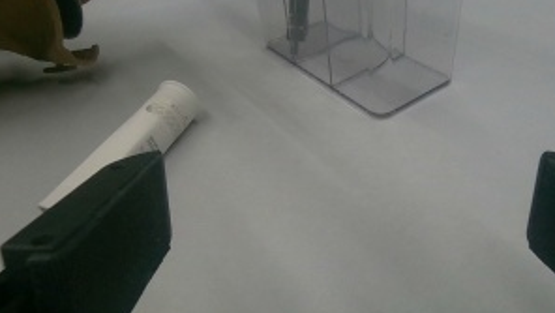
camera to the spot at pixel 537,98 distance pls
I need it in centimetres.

20.9cm

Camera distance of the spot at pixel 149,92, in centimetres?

27.2cm

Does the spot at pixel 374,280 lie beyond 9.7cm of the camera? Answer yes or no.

Yes

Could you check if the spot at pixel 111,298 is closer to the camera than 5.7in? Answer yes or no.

Yes

